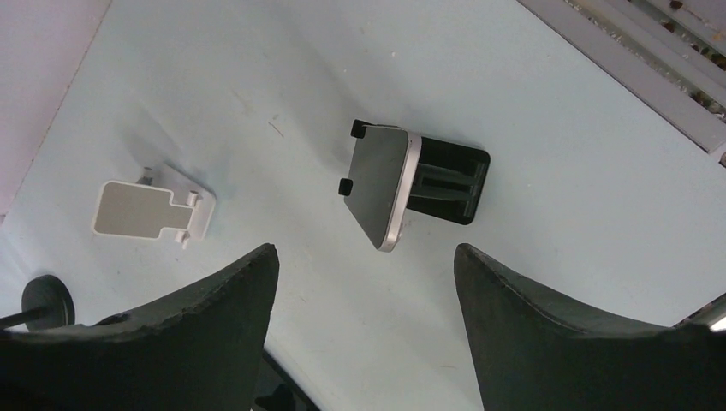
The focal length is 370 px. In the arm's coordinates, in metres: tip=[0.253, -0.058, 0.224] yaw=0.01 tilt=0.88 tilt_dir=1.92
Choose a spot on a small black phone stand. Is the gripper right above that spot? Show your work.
Small black phone stand: pixel (449, 181)
Where the gripper would land: (452, 210)
Error right in the image ≈ 0.004 m
Error up in the image ≈ 0.027 m
Image right, in the arm's axes = (cos(yaw), sin(yaw)) = (cos(0.01), sin(0.01)) = (1.000, 0.010)
Image up, in the arm's axes = (-sin(yaw), cos(yaw)) = (-0.010, 1.000)
Move = error right × image right + error up × image up = 0.004 × (1.000, 0.010) + 0.027 × (-0.010, 1.000) = (0.004, 0.027) m
Target = tip + move = (0.253, -0.058) + (0.004, 0.027) = (0.257, -0.031) m
Distance to move = √(0.004² + 0.027²) = 0.027 m
Lined up (within 0.02 m)? 0.027 ≥ 0.02, so no
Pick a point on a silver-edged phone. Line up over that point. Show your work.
Silver-edged phone: pixel (383, 184)
Where the gripper would land: (452, 210)
Error right in the image ≈ -0.022 m
Error up in the image ≈ 0.025 m
Image right, in the arm's axes = (cos(yaw), sin(yaw)) = (cos(0.01), sin(0.01)) = (1.000, 0.010)
Image up, in the arm's axes = (-sin(yaw), cos(yaw)) = (-0.010, 1.000)
Move = error right × image right + error up × image up = -0.022 × (1.000, 0.010) + 0.025 × (-0.010, 1.000) = (-0.022, 0.025) m
Target = tip + move = (0.253, -0.058) + (-0.022, 0.025) = (0.231, -0.033) m
Distance to move = √((-0.022)² + 0.025²) = 0.033 m
Lined up already (within 0.02 m)? 0.033 ≥ 0.02, so no
